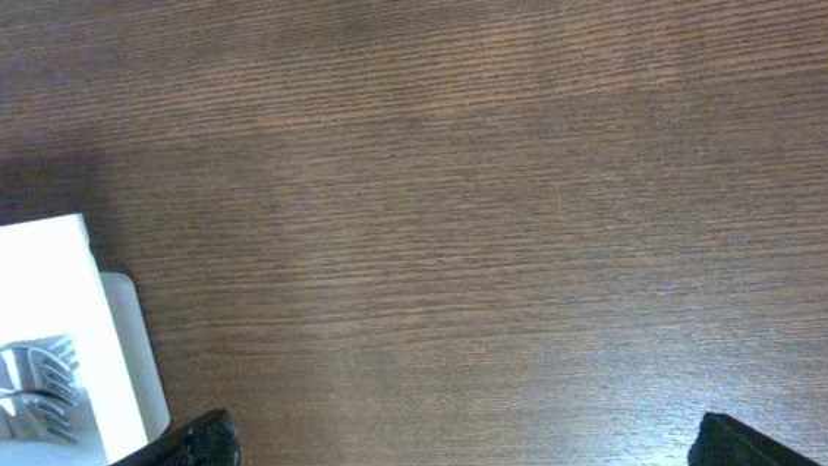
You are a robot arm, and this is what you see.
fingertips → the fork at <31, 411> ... 26 cm
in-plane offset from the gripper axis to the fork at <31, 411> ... left 21 cm and down 9 cm
